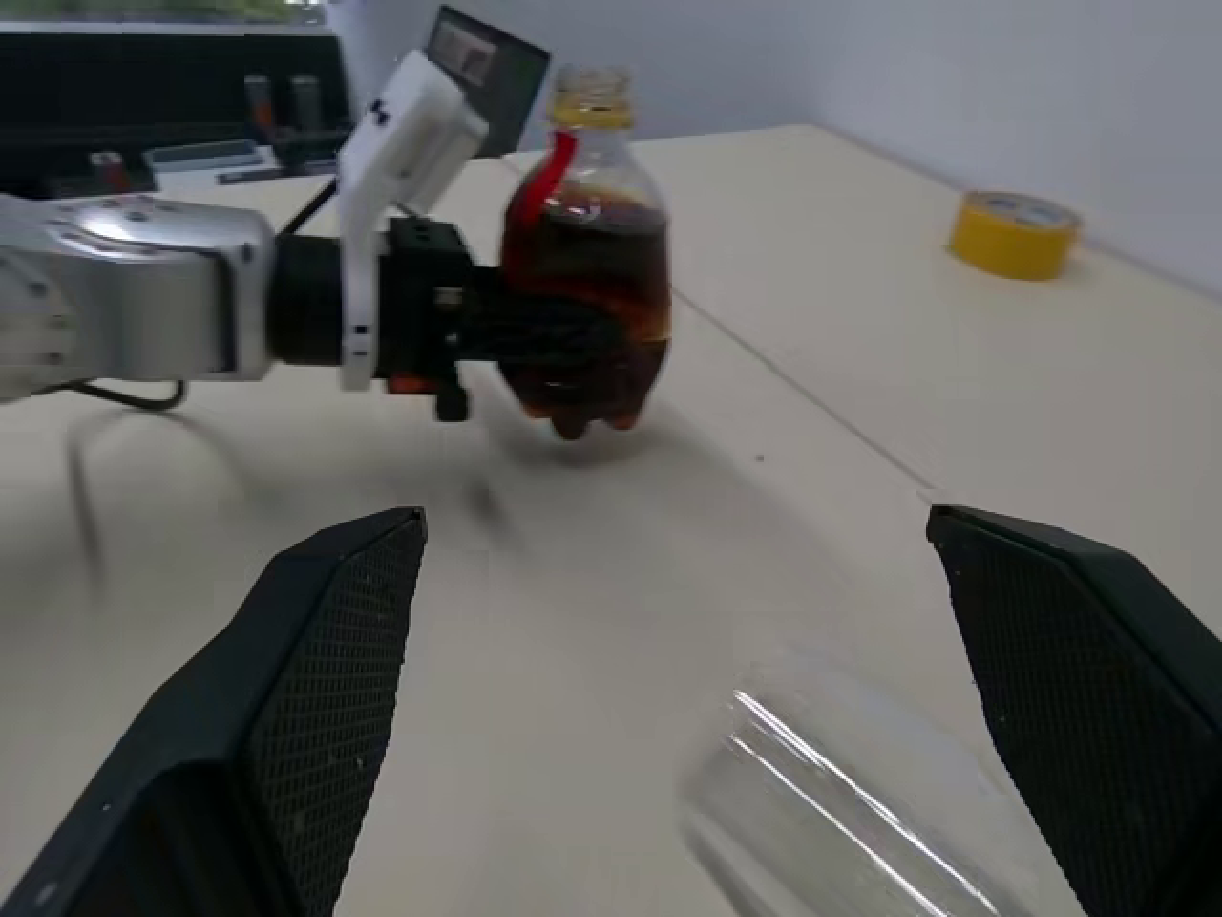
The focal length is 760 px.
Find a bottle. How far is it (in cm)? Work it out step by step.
Position in the image: (587, 220)
Edge pixels: (584, 433), (589, 70)
Size in the image = sqrt((589 - 584)**2 + (433 - 70)**2) = 363 px
True size ~ 15.2 cm
Distance from the camera = focal length * true size / size in the image = 760 * 15.2 / 363 = 31.8 cm
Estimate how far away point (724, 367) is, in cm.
42.8
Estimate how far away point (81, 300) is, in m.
0.25
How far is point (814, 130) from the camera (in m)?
0.81
